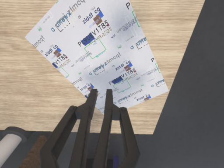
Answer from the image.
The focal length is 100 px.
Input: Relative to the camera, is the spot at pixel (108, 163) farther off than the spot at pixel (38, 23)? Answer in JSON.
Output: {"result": true}
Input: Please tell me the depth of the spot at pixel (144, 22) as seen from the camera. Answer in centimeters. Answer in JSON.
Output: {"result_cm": 18.6}
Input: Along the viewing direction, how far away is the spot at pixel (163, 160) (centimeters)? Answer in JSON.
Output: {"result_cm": 211.1}
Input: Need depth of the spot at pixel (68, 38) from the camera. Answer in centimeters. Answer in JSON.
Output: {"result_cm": 20.5}
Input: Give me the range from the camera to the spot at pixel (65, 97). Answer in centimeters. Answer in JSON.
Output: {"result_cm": 29.3}
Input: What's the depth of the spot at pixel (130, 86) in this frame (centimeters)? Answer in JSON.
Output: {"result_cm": 26.6}
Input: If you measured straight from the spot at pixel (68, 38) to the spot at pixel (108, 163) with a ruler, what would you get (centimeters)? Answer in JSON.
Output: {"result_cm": 259.5}
